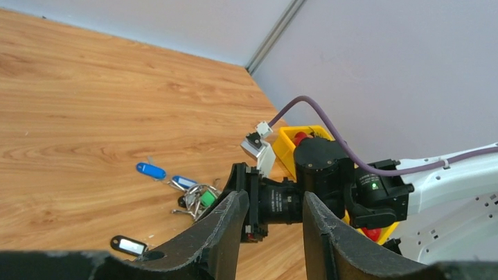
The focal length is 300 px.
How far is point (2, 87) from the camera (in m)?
0.425
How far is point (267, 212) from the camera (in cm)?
39.7
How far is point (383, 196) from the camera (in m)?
0.361
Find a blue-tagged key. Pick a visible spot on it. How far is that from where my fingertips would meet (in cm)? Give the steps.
Where the fingertips would meet: pixel (271, 197), depth ≈ 14.9 cm
Blue-tagged key: pixel (149, 170), depth ≈ 48.9 cm
Ahead = object depth - fingertip depth = 48.9 - 14.9 = 34.0 cm
Right of the fingertips ≈ -20.3 cm
Down from the fingertips ≈ -0.5 cm
Straight-line distance = √(ahead² + right² + down²) = √(34.0² + (-20.3)² + (-0.5)²) = 39.6 cm
